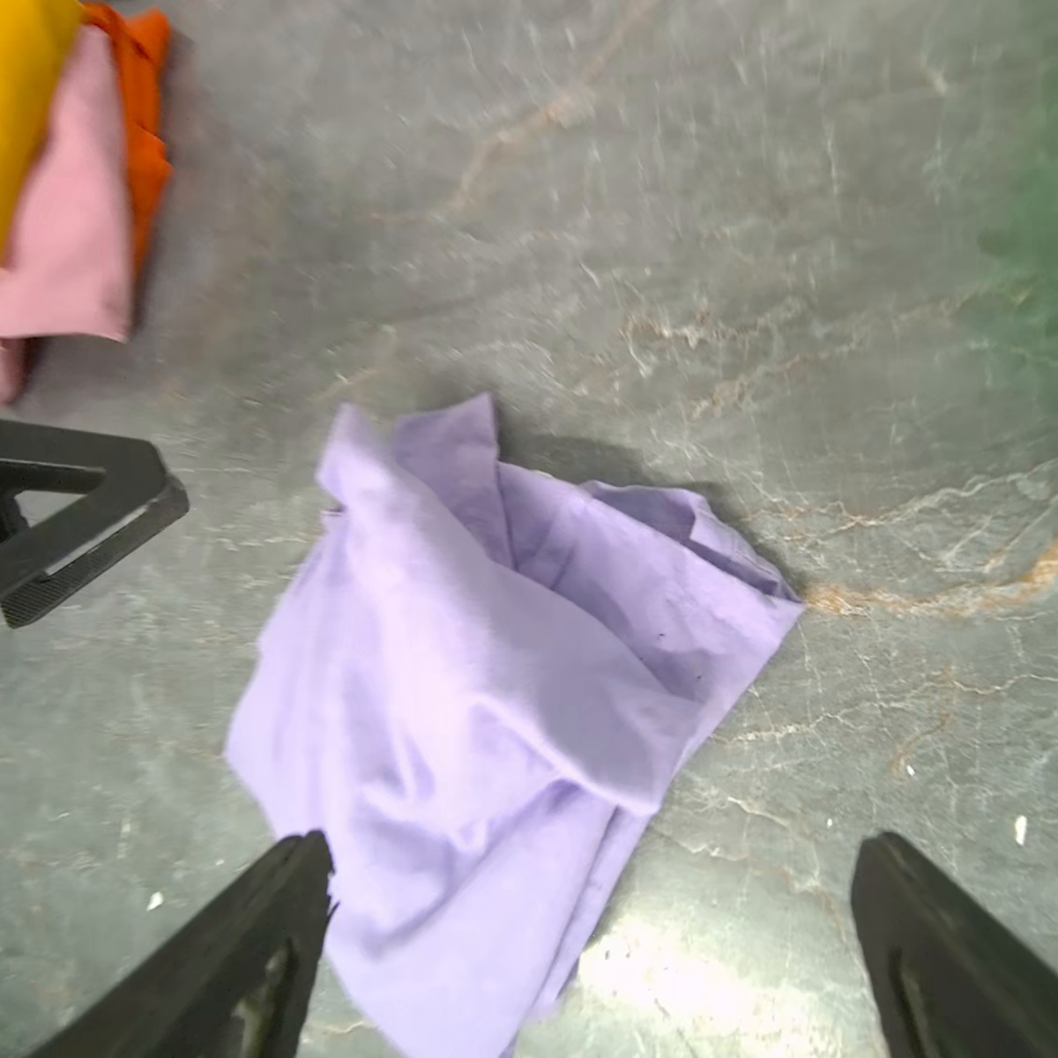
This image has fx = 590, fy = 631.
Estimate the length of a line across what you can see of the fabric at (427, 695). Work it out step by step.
Physical size ≈ 19.6 cm
Edges: (280, 602), (642, 832)
Size in the image = √((642 - 280)² + (832 - 602)²) = 429 px
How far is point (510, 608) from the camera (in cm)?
21.3
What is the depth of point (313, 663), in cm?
27.5
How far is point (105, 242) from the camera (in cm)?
39.2
